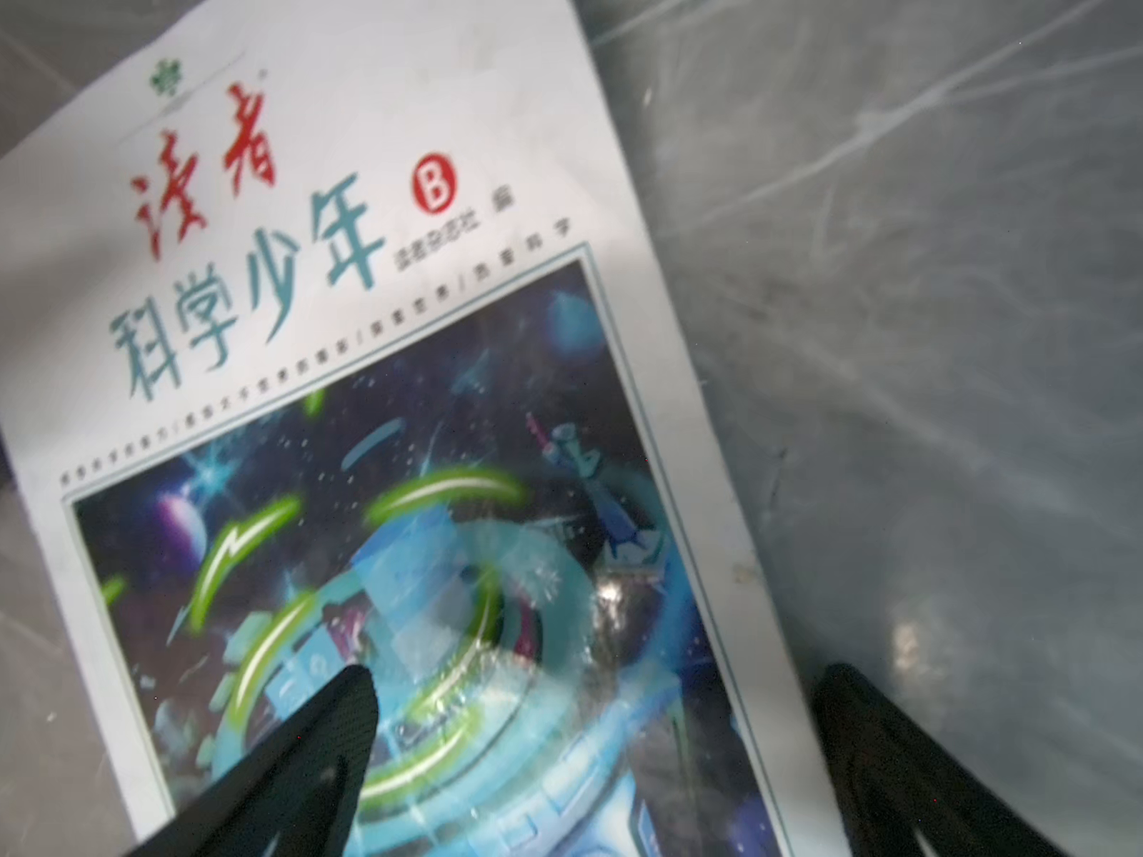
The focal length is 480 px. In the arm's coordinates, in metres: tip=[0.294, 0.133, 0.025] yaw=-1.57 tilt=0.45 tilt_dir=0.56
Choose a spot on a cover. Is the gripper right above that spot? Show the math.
Cover: at (308, 281)
Going straight down, the gripper lands at: (600, 661)
Gap right in the picture ≈ -0.071 m
Gap up in the picture ≈ 0.078 m
Picture right, in the arm's axes = (cos(yaw), sin(yaw)) = (cos(-1.57), sin(-1.57)) = (0.001, -1.000)
Picture up, in the arm's axes = (-sin(yaw), cos(yaw)) = (1.000, 0.001)
Move = gap right × picture right + gap up × picture up = -0.071 × (0.001, -1.000) + 0.078 × (1.000, 0.001) = (0.078, 0.071) m
Goal = tip + move = (0.294, 0.133) + (0.078, 0.071) = (0.372, 0.204) m
Distance to move = √(0.078² + 0.071²) = 0.105 m
Lined up (within 0.02 m)? 0.105 ≥ 0.02, so no
